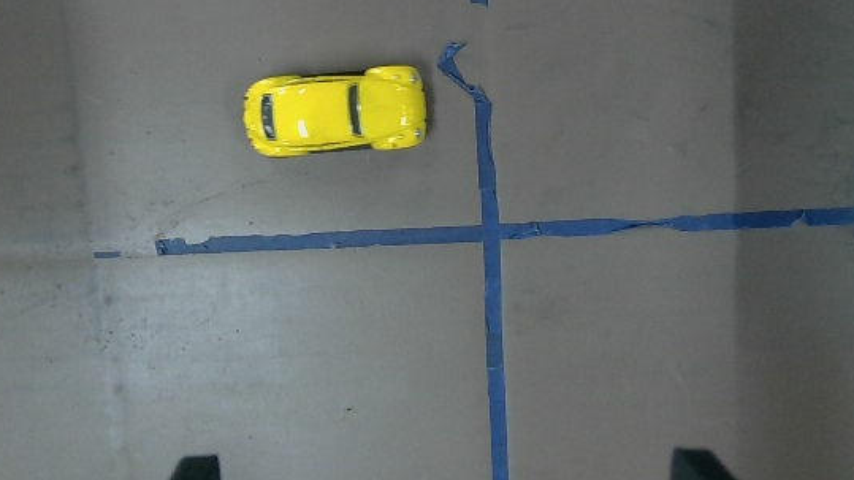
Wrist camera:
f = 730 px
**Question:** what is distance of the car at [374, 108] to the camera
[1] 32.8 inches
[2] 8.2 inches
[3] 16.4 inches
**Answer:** 3

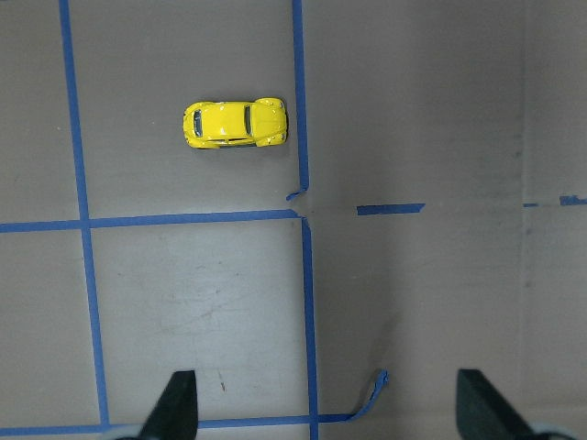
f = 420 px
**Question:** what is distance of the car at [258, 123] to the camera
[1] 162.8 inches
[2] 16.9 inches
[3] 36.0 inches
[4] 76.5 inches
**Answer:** 2

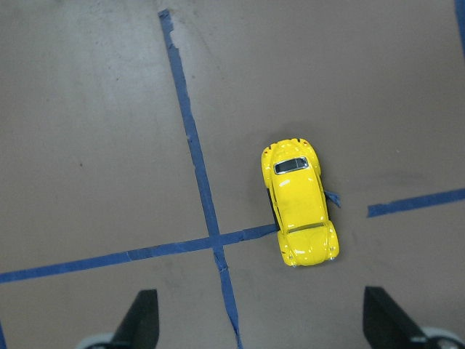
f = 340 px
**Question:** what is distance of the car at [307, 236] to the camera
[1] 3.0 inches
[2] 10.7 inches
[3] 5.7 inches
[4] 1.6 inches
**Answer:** 2

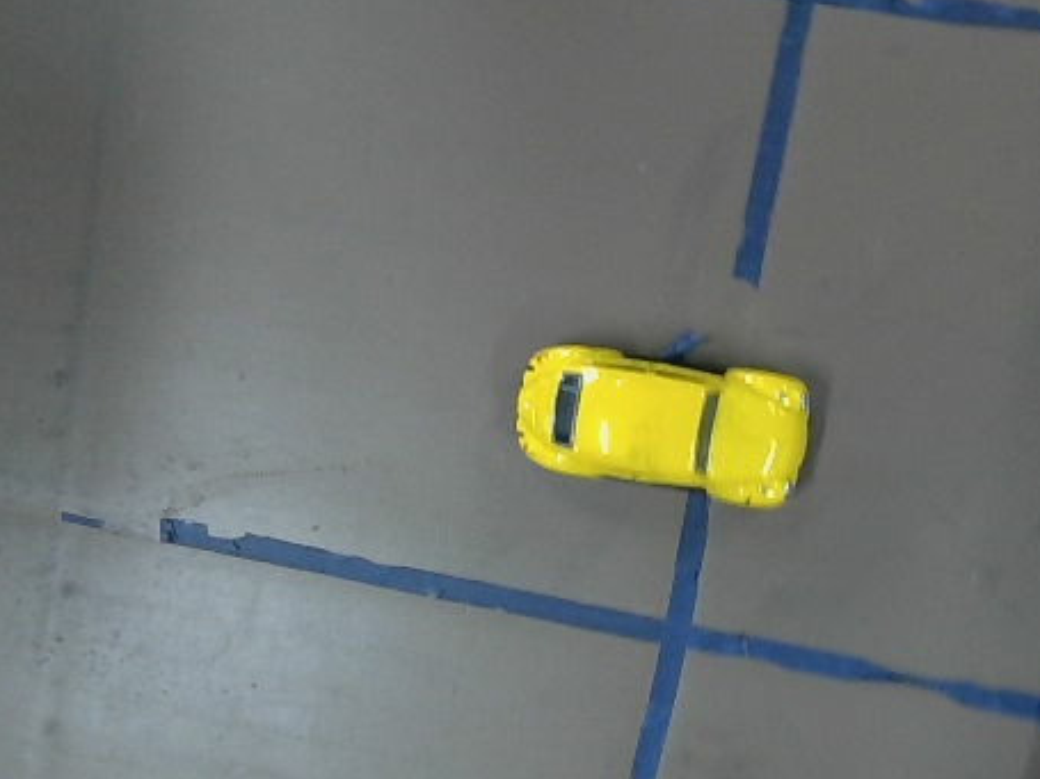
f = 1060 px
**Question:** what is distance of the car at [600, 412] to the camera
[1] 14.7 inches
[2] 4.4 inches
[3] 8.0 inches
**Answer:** 1

